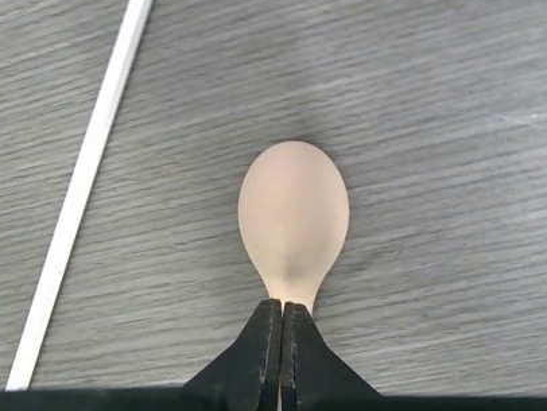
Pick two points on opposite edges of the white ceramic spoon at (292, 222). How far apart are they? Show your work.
Actual size ≈ 3.4 cm
Endpoints: (238, 204), (344, 240)
Size in the image = √((344 − 238)² + (240 − 204)²) = 112 px
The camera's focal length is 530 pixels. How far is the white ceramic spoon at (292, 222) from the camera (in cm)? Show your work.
Depth = focal length × actual size / size in the image = 530 × 3.4 / 112 = 16.1 cm
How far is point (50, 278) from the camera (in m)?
0.179
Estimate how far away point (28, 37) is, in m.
0.156
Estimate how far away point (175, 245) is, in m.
0.171
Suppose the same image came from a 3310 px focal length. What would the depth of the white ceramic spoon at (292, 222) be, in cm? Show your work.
Depth = focal length × actual size / size in the image = 3310 × 3.4 / 112 = 100.5 cm
